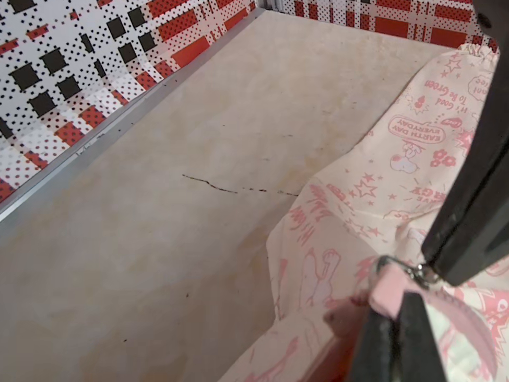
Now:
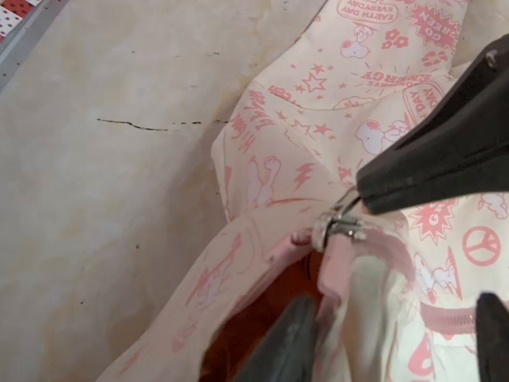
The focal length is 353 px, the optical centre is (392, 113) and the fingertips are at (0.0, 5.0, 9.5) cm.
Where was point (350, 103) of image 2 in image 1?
[400, 215]
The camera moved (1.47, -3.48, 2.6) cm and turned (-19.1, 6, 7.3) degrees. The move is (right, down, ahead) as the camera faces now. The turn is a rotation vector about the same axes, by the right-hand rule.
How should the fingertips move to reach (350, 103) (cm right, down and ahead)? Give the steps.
In image 1: (400, 215)
Lens distortion: small, but non-square pixels can throw off triangulation
Depth ≈ 33.5 cm
Right of the camera = (x − centre x) × depth / focal length = (350 − 392) × 33.5 / 353 = -4.0 cm
Down from the camera = (y − centre y) × depth / focal length = (103 − 113) × 33.5 / 353 = -0.9 cm
Offset = (right, down, depth) − fingertips = (-4.0, -0.9, 33.5) − (0.0, 5.0, 9.5) = (-4.0, -5.9, 24.0) cm
Would closing now pinch that exact spot? no
